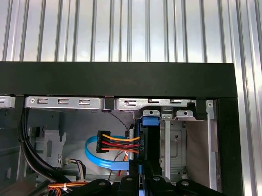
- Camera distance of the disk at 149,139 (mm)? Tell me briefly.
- The camera sees the disk at 149,139 at a depth of 171 mm.
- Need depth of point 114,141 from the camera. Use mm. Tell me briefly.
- Seen from the camera, point 114,141 lies at a depth of 174 mm.
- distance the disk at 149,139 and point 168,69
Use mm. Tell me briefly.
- The disk at 149,139 and point 168,69 are 74 mm apart.
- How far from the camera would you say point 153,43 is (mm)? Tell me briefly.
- Point 153,43 lies at roughly 349 mm from the camera.
